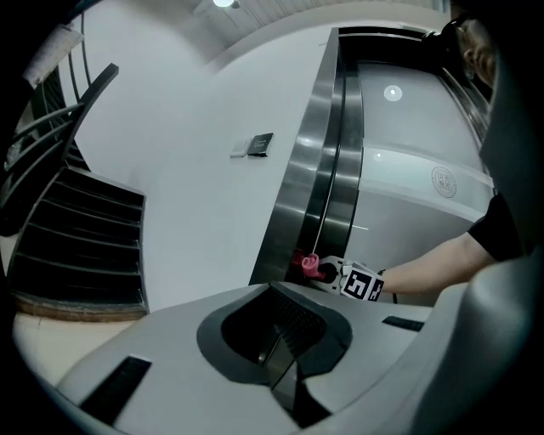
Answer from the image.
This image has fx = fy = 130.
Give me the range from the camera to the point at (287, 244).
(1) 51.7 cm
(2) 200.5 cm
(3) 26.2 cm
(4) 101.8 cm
3
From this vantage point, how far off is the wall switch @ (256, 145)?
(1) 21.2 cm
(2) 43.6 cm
2
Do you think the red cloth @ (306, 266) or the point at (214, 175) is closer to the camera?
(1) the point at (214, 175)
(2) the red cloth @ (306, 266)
2
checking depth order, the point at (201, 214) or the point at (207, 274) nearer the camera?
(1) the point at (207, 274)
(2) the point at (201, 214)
1
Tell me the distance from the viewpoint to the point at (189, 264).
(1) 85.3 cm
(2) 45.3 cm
2
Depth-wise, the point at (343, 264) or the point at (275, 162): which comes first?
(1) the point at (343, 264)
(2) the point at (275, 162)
1
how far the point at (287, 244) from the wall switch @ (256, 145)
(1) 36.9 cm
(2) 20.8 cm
1
